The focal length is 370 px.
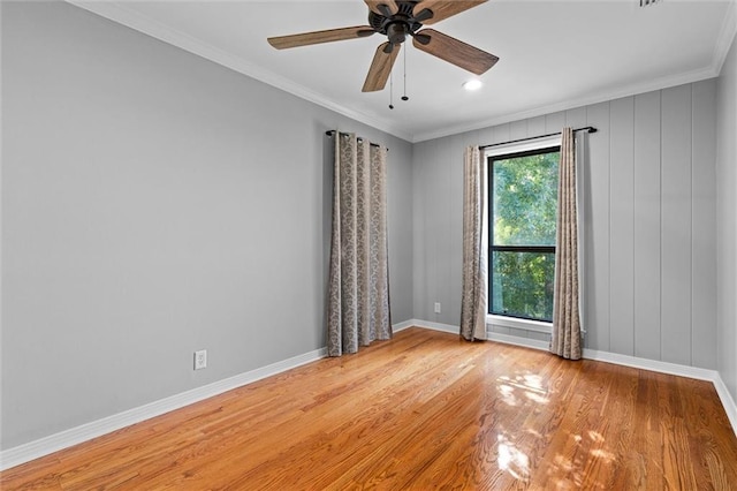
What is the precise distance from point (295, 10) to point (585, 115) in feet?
9.44

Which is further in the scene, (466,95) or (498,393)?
(466,95)

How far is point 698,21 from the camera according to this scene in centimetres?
234

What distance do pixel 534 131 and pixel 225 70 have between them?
9.98 feet

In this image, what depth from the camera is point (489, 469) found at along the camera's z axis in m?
1.85

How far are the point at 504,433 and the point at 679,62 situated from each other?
307 cm

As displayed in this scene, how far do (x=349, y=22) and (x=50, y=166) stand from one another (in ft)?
6.32

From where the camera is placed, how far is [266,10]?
2.25m

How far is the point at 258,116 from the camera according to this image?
9.98ft

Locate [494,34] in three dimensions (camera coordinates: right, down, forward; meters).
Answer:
(0.85, -1.42, 2.48)

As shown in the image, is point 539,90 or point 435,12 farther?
point 539,90

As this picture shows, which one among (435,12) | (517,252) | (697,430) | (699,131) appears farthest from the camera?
(517,252)

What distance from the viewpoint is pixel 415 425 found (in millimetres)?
2291

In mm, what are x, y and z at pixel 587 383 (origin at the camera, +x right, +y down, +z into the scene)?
(1748, 1097, 2945)

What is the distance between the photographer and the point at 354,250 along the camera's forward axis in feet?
12.1

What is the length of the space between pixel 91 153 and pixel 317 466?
7.07 ft

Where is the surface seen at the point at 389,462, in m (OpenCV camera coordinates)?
(0.11, 1.12, 1.92)

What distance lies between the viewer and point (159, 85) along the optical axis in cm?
245

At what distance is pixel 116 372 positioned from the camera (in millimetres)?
2238

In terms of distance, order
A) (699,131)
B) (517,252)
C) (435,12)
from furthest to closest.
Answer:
(517,252), (699,131), (435,12)

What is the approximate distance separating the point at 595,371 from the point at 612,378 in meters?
0.17

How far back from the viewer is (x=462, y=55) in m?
2.00

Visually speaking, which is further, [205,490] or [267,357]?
[267,357]
